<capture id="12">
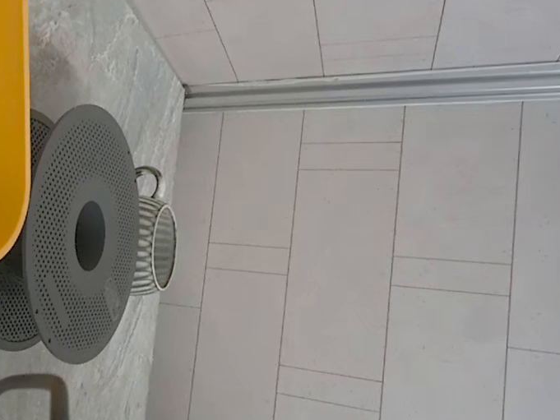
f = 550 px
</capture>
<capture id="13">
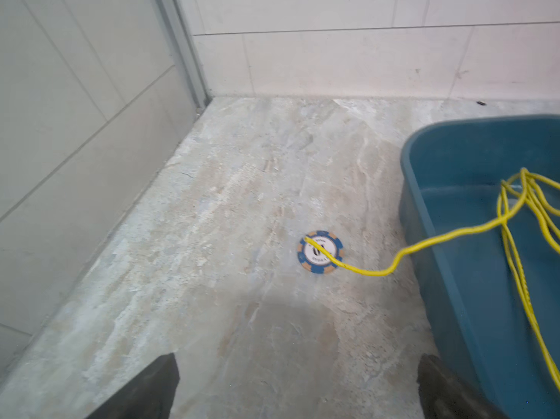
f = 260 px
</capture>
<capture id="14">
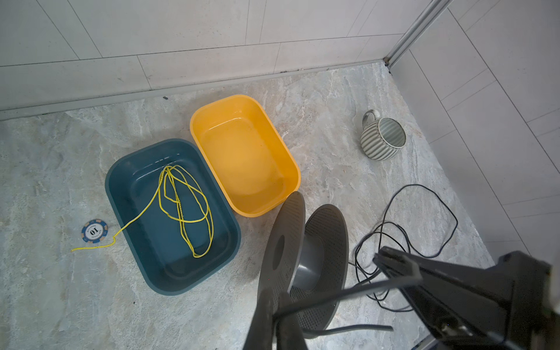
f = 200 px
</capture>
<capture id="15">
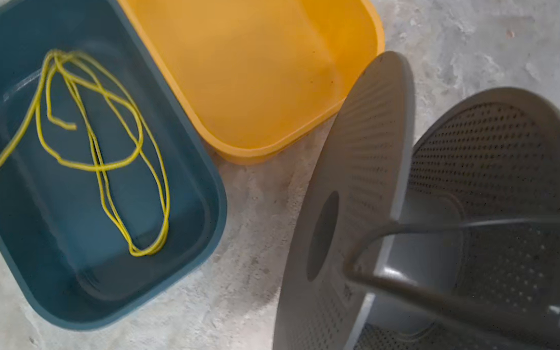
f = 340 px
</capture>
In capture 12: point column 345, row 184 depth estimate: 881 millimeters
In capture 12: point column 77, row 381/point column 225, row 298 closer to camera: point column 77, row 381
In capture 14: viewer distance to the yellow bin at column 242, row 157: 462 millimeters
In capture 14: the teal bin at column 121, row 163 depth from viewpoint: 346 millimeters
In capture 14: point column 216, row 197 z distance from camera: 404 millimeters
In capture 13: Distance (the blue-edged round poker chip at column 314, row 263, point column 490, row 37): 358 millimeters
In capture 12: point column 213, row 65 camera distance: 857 millimeters
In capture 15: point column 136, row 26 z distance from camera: 268 millimeters
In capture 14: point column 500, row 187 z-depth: 553 millimeters
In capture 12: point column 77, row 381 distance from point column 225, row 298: 338 millimeters
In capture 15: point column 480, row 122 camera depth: 202 millimeters
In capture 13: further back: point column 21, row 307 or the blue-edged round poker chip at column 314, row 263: point column 21, row 307
